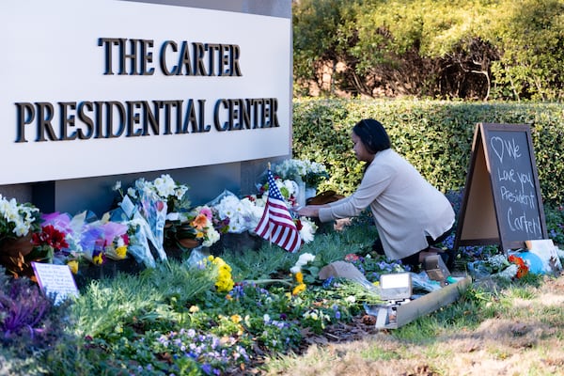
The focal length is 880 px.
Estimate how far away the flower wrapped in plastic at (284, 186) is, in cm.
749.2
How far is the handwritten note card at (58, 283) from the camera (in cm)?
477.0
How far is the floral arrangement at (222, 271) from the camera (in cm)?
529.7
